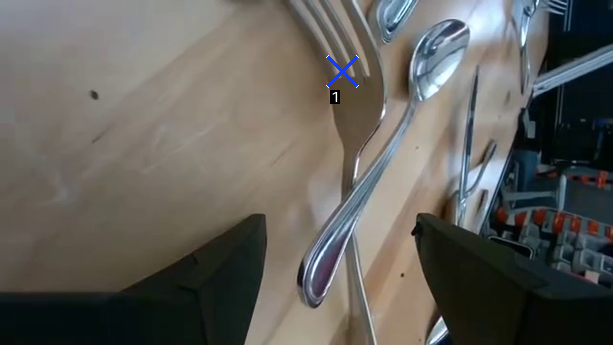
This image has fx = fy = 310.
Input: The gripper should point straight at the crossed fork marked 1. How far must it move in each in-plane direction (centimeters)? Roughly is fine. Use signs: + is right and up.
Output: (+0, +5)
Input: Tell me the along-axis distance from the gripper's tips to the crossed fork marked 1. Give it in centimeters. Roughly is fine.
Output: 2
